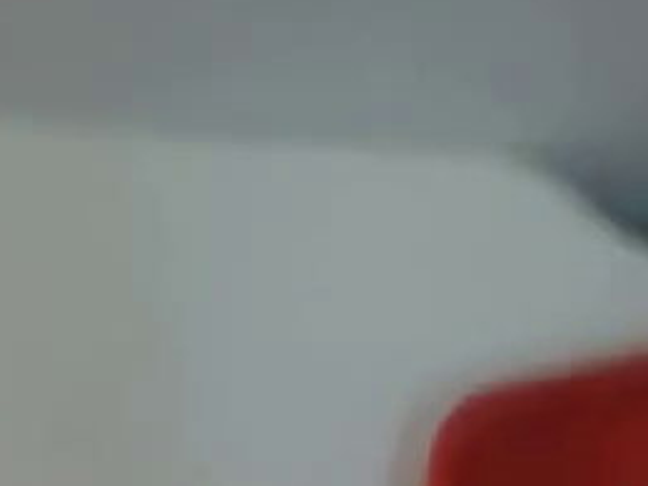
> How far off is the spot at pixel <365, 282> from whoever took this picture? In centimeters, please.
Approximately 42.1 cm.
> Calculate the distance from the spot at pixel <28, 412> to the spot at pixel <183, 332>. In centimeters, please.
I get 4.5 cm.
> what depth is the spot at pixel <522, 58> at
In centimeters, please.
Depth: 39.9 cm.
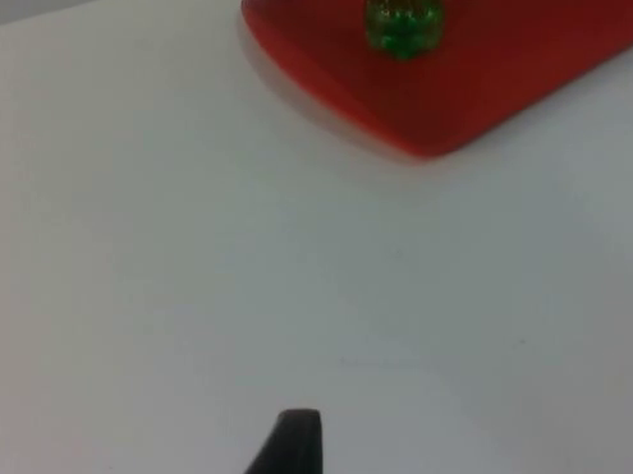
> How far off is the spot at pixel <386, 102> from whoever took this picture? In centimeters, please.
Approximately 59.4 cm.
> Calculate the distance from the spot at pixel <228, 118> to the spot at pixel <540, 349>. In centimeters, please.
I get 29.8 cm.
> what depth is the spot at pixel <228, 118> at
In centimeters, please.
Depth: 60.8 cm.
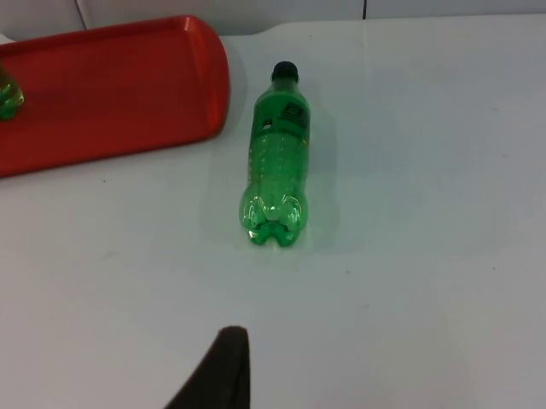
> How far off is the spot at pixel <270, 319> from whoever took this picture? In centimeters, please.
Approximately 43.8 cm.
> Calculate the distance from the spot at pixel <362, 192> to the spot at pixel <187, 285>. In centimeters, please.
I get 19.7 cm.
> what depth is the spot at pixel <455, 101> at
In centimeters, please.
Depth: 60.7 cm.
